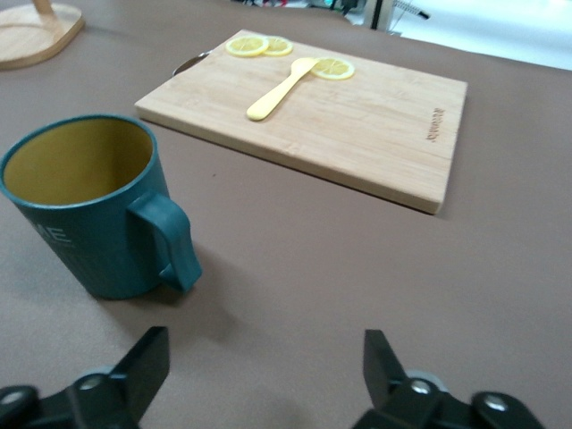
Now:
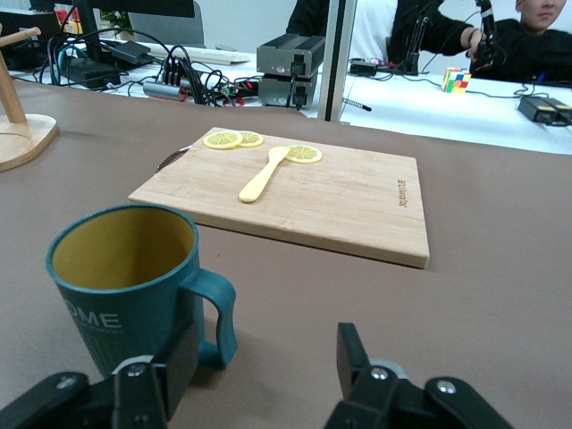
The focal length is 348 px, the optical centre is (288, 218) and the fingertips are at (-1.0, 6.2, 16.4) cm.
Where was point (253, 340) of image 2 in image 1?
[227, 267]
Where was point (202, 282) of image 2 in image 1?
[150, 207]
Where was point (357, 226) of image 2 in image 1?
[369, 159]
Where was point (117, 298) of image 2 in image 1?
[58, 213]
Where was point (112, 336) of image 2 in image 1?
[65, 248]
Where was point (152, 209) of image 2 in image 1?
[120, 121]
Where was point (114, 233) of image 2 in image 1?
[83, 145]
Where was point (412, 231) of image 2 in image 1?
[432, 170]
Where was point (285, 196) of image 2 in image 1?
[298, 116]
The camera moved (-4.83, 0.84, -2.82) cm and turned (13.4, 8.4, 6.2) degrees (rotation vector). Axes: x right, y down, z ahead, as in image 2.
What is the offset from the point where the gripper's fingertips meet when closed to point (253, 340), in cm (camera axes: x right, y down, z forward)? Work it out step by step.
In image 1: (227, 267)
Lens distortion: small
Corrected for the turn = (227, 267) rotated by (-13.4, -8.4, -6.2) degrees = (177, 368)
Parallax in x = 177 − 253 = -76 px
Pixels from centre = 177 − 288 = -111 px
Depth = (focal length × move right − pixels from centre × move ahead) ÷ parallax = (348 × (-4.83) − (-111) × (-2.82)) ÷ (-76) = (-1680.84 − 313.02) ÷ (-76) = -1993.86 ÷ (-76) = 26.2 cm
Right of the camera = (x − centre x) × depth ÷ focal length = (253 − 288) × 26.2 ÷ 348 = -2.6 cm
Down from the camera = (y − centre y) × depth ÷ focal length = (340 − 218) × 26.2 ÷ 348 = 9.2 cm
Offset = (right, down, depth) − fingertips = (-2.6, 9.2, 26.2) − (-1.0, 6.2, 16.4) = (-1.6, 3.0, 9.8) cm
Would the fingertips close on that exact spot? no
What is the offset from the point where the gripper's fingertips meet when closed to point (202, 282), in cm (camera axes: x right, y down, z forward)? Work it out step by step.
In image 1: (150, 207)
Lens distortion: small
Corrected for the turn = (150, 207) rotated by (-13.4, -8.4, -6.2) degrees = (86, 311)
Parallax in x = 86 − 202 = -116 px
Pixels from centre = 86 − 288 = -202 px
Depth = (focal length × move right − pixels from centre × move ahead) ÷ parallax = (348 × (-4.83) − (-202) × (-2.82)) ÷ (-116) = (-1680.84 − 569.64) ÷ (-116) = -2250.48 ÷ (-116) = 19.4 cm
Right of the camera = (x − centre x) × depth ÷ focal length = (202 − 288) × 19.4 ÷ 348 = -4.8 cm
Down from the camera = (y − centre y) × depth ÷ focal length = (282 − 218) × 19.4 ÷ 348 = 3.6 cm
Offset = (right, down, depth) − fingertips = (-4.8, 3.6, 19.4) − (-1.0, 6.2, 16.4) = (-3.8, -2.6, 3.0) cm
Would the fingertips close on that exact spot? no
